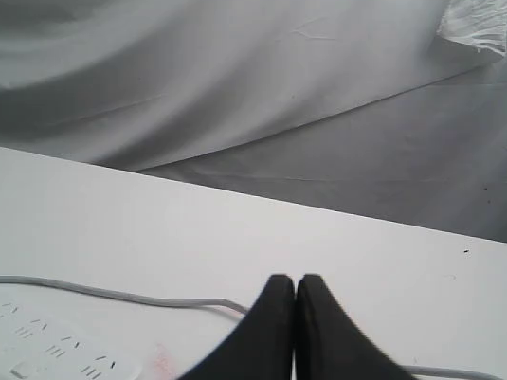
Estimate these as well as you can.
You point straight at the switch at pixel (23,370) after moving 20.2 cm to the left and 17.3 cm down.
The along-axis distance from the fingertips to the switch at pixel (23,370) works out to 19.4 cm.
